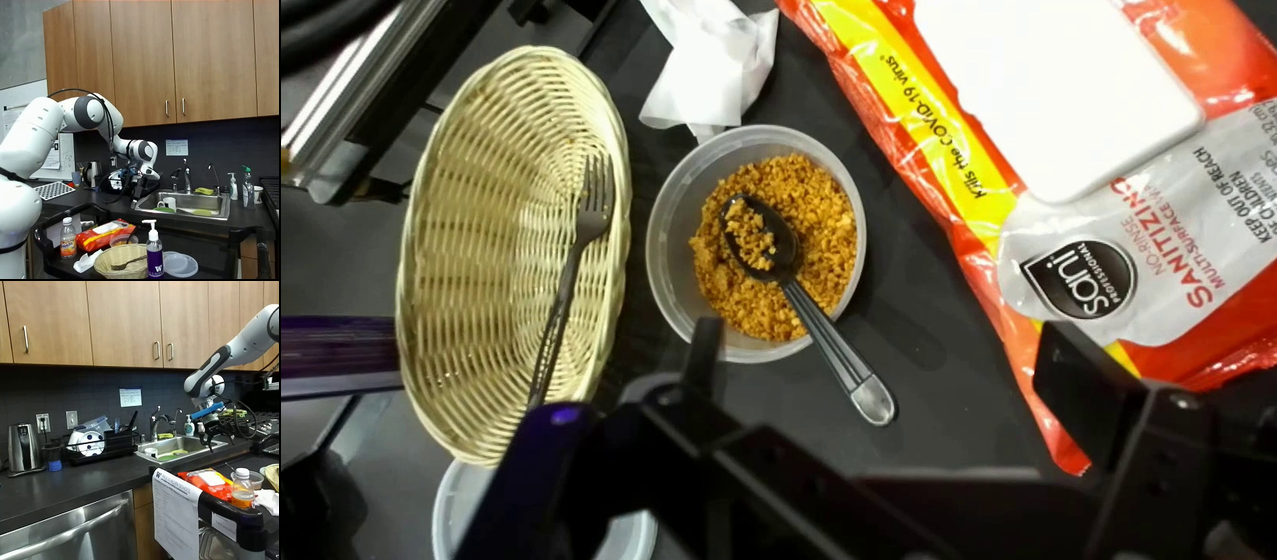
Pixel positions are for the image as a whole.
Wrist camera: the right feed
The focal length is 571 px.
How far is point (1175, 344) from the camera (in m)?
0.216
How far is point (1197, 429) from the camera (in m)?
0.105
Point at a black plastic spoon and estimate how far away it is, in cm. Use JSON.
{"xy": [814, 315], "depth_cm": 28.4}
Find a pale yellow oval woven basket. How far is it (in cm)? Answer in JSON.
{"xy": [484, 256], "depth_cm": 37.4}
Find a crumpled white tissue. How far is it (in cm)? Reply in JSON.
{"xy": [717, 66], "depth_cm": 31.8}
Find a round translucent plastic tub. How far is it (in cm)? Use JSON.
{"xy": [673, 242], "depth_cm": 31.7}
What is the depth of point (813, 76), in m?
0.323
